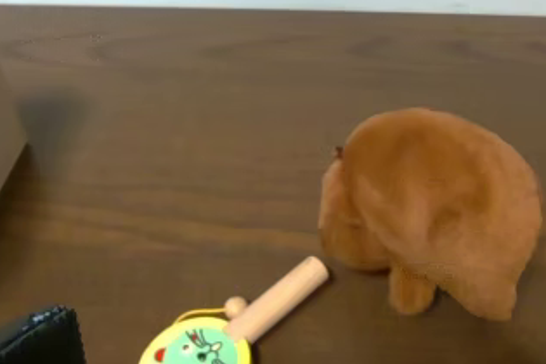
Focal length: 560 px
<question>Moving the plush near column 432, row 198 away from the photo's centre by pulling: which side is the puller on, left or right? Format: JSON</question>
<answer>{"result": "right"}</answer>
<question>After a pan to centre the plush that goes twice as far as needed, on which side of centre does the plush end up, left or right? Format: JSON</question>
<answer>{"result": "left"}</answer>
